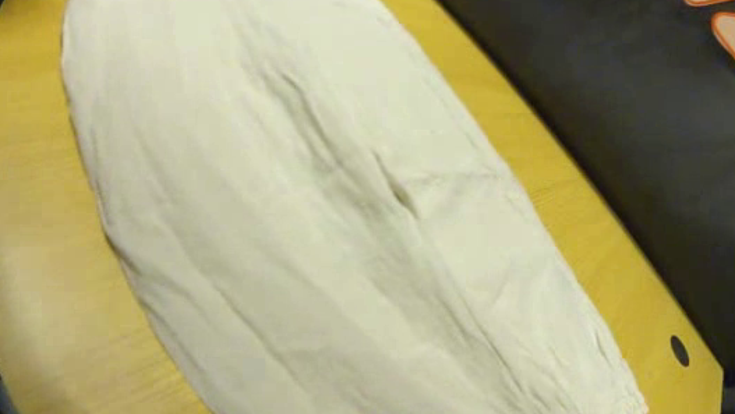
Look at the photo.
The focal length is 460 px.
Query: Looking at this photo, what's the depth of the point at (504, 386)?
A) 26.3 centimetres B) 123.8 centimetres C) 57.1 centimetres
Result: A)
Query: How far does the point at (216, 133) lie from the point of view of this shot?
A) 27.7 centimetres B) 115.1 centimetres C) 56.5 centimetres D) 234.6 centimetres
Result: A)
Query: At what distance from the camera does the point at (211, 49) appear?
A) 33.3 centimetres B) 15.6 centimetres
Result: A)
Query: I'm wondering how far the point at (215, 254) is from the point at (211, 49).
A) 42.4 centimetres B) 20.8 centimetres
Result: B)
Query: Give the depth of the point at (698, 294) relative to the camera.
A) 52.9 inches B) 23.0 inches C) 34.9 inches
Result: B)
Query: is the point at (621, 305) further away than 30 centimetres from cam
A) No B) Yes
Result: B)
